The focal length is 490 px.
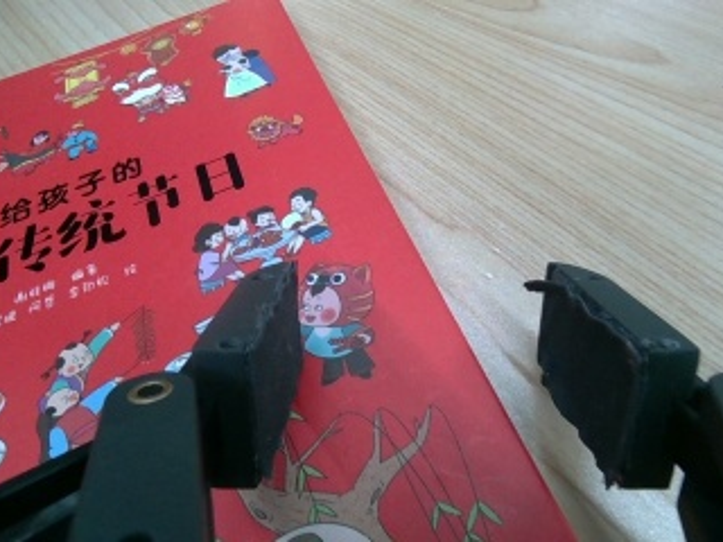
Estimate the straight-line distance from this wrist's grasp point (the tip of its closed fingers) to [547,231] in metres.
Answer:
0.043

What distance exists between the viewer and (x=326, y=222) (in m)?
0.128

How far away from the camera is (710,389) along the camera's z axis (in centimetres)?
5.9

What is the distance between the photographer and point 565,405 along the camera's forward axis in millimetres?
83

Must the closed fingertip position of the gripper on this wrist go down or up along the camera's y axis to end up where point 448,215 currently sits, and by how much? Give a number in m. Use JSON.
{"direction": "up", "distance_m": 0.022}

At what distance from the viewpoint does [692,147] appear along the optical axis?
0.443 feet

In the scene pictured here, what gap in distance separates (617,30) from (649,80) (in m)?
0.027

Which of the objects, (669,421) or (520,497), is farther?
(520,497)

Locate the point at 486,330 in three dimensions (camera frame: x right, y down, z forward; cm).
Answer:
(3.0, 1.4, 11.7)

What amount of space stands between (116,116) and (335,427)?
5.07 inches

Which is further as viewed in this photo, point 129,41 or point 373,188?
point 129,41

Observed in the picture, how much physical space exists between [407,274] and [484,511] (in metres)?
0.053

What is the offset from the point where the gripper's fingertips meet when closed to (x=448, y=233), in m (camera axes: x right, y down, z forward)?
(0.010, -0.017, 0.021)

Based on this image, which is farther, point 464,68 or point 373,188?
point 464,68

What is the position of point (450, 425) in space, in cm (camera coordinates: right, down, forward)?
(1.8, 3.1, 9.7)

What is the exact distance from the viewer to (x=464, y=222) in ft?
0.440

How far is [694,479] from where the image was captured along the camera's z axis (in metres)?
0.060

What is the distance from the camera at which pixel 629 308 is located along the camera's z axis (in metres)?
0.071

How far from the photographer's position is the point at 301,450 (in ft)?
0.323

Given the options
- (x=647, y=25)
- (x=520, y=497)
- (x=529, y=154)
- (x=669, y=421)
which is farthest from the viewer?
(x=647, y=25)

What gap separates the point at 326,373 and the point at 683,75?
5.68 inches

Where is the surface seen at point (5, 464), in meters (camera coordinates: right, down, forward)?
(-0.076, 0.041, 0.107)

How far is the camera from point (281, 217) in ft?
0.428

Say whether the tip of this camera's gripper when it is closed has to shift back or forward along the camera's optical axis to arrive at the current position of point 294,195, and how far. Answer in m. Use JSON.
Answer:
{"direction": "forward", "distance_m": 0.022}

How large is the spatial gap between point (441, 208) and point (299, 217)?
0.131 feet

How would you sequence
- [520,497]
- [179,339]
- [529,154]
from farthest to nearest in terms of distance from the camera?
[529,154] > [179,339] > [520,497]
